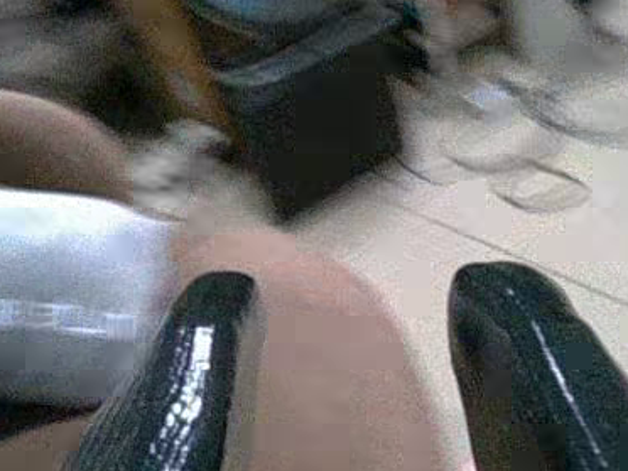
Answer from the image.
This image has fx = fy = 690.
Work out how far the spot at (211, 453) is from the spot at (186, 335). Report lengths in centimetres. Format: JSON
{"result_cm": 1.7}

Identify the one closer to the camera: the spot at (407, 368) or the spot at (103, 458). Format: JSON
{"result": "spot at (103, 458)"}

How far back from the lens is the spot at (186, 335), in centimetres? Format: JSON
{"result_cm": 7.6}

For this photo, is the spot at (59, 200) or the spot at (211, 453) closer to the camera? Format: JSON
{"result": "spot at (211, 453)"}

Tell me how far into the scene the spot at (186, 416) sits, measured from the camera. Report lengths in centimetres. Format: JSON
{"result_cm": 6.4}

